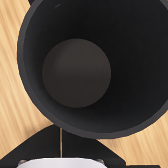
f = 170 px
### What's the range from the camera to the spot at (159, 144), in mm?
205 millimetres.

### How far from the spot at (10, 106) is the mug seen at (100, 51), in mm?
115 millimetres.

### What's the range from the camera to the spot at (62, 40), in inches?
7.1 inches.

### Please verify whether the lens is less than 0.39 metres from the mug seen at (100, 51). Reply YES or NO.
YES.

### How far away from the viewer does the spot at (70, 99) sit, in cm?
18.6 centimetres.

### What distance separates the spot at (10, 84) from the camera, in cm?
17.9 centimetres.

